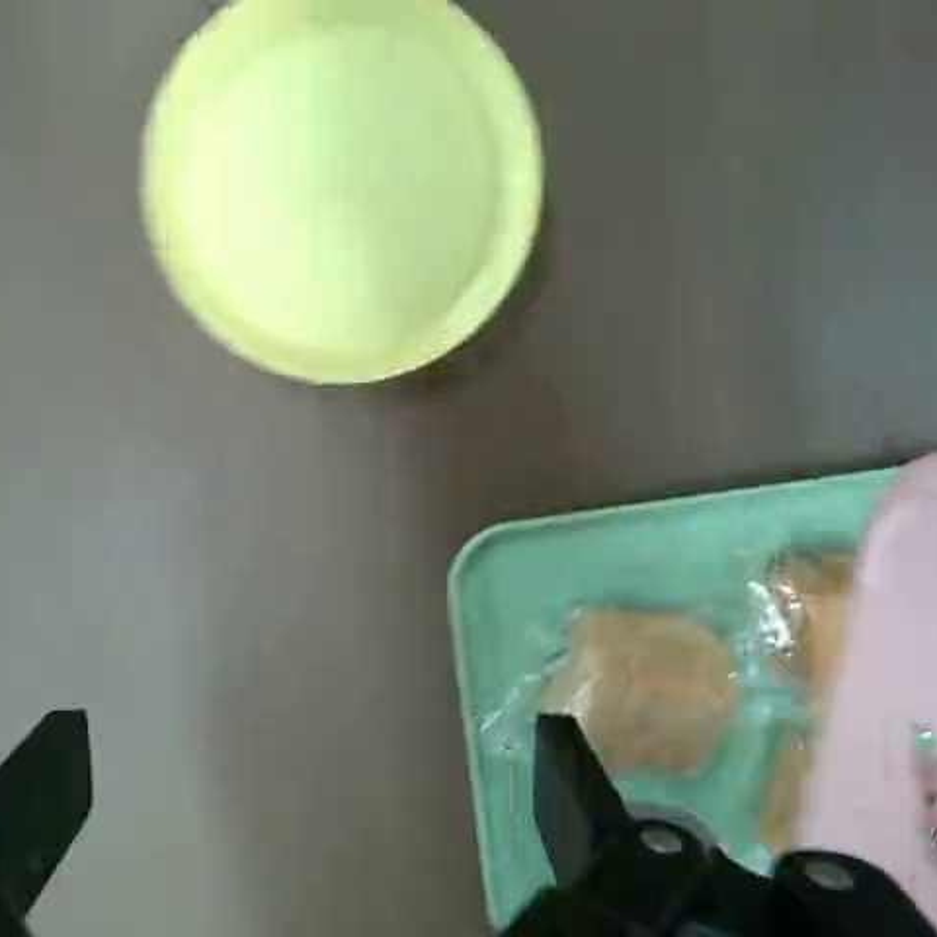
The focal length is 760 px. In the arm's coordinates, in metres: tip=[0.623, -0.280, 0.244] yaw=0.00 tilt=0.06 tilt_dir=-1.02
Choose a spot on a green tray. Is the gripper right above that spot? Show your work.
Green tray: at (686, 555)
Going straight down, the gripper lands at: (334, 492)
Gap right in the image ≈ 0.190 m
Gap up in the image ≈ -0.036 m
Image right, in the arm's axes = (cos(yaw), sin(yaw)) = (cos(0.00), sin(0.00)) = (1.000, 0.000)
Image up, in the arm's axes = (-sin(yaw), cos(yaw)) = (0.000, 1.000)
Move = gap right * image right + gap up * image up = 0.190 * (1.000, 0.000) + (-0.036) * (0.000, 1.000) = (0.190, -0.036) m
Goal = tip + move = (0.623, -0.280) + (0.190, -0.036) = (0.813, -0.316) m
Distance to move = sqrt(0.190^2 + (-0.036)^2) = 0.193 m
Lined up (within 0.02 m)? 0.193 >= 0.02, so no
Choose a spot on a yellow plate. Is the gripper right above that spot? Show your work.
Yellow plate: at (342, 164)
Going straight down, the gripper lands at: (334, 492)
Gap right in the image ≈ 0.006 m
Gap up in the image ≈ 0.164 m
Image right, in the arm's axes = (cos(yaw), sin(yaw)) = (cos(0.00), sin(0.00)) = (1.000, 0.000)
Image up, in the arm's axes = (-sin(yaw), cos(yaw)) = (0.000, 1.000)
Move = gap right * image right + gap up * image up = 0.006 * (1.000, 0.000) + 0.164 * (0.000, 1.000) = (0.006, 0.164) m
Goal = tip + move = (0.623, -0.280) + (0.006, 0.164) = (0.629, -0.116) m
Distance to move = sqrt(0.006^2 + 0.164^2) = 0.164 m
Lined up (within 0.02 m)? 0.164 >= 0.02, so no
